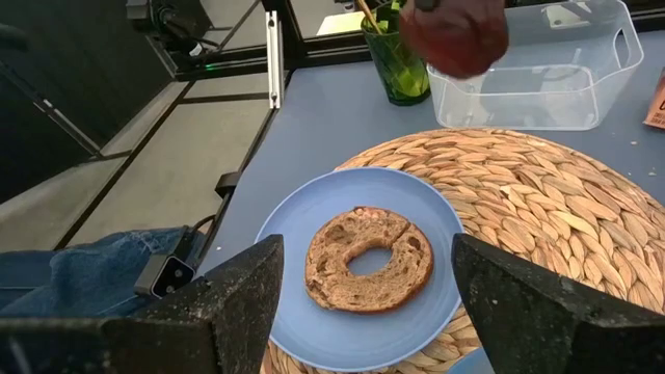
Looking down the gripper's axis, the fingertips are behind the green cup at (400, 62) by 14 inches.
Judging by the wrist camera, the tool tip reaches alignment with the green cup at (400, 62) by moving up.
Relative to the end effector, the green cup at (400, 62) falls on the right.
